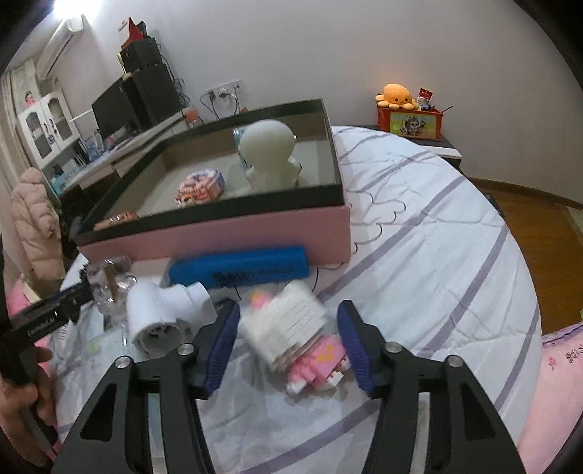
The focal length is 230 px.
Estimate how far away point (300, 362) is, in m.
0.095
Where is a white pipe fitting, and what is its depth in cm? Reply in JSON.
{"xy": [164, 314], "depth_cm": 9.8}
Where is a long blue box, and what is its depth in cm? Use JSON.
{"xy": [237, 272], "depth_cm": 14.3}
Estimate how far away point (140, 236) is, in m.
0.147
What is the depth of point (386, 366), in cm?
6.6
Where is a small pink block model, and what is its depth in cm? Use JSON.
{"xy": [200, 186], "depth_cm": 21.0}
